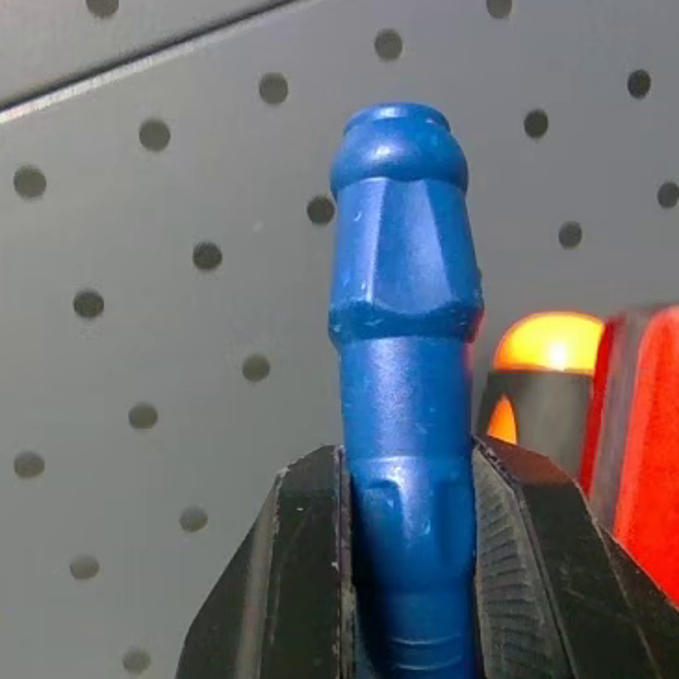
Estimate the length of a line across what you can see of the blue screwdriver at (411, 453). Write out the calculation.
Actual size ≈ 1.6 cm
Edge pixels: (346, 455), (472, 453)
Apparent size = sqrt((472 - 346)^2 + (455 - 453)^2) = 126 px
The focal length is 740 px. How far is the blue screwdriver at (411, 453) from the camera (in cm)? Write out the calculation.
Distance from the camera = focal length * actual size / apparent size = 740 * 1.6 / 126 = 9.4 cm
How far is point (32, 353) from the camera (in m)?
0.168
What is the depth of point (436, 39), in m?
0.167
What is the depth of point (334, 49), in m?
0.164
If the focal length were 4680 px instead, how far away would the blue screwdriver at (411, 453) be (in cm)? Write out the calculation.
Distance from the camera = focal length * actual size / apparent size = 4680 * 1.6 / 126 = 59.4 cm
